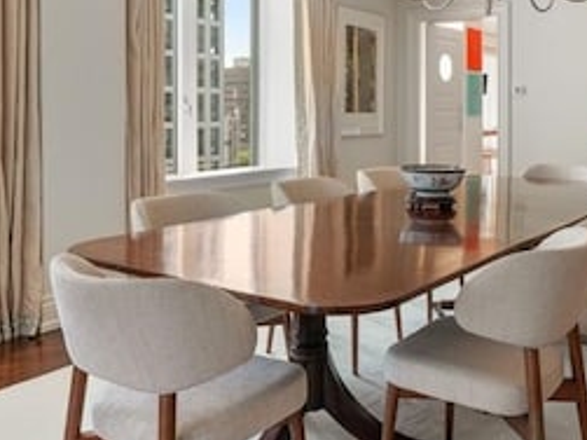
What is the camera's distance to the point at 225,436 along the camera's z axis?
1704 mm

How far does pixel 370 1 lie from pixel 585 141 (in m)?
2.38

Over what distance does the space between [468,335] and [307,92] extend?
12.4ft

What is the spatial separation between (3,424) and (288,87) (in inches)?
144

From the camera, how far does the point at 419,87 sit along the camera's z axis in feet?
23.0

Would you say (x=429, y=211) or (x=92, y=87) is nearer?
(x=429, y=211)

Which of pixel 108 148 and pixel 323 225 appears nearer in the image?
pixel 323 225

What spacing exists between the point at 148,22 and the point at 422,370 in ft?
9.95

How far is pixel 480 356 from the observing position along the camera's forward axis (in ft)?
6.57

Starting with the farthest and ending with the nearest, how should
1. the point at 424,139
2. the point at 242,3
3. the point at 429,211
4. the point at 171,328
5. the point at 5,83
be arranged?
the point at 424,139 > the point at 242,3 > the point at 5,83 > the point at 429,211 > the point at 171,328

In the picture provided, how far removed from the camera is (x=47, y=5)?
12.0 feet

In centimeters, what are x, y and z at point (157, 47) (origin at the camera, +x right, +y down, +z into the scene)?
(-83, -107, 432)

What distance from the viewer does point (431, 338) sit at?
2.14 m

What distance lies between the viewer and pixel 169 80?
16.5 ft

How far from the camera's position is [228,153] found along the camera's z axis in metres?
5.61

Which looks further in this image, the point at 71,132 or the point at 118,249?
the point at 71,132

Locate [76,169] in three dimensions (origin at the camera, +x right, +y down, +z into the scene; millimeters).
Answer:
(-1163, -293, 3928)

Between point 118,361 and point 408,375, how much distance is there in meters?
0.81

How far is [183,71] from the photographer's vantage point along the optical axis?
5080 mm

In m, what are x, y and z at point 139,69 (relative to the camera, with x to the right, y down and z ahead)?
(-0.92, -0.92, 4.23)

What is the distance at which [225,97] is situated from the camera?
5519 millimetres

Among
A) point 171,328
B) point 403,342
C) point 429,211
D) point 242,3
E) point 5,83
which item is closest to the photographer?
point 171,328

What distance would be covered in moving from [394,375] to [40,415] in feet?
4.86
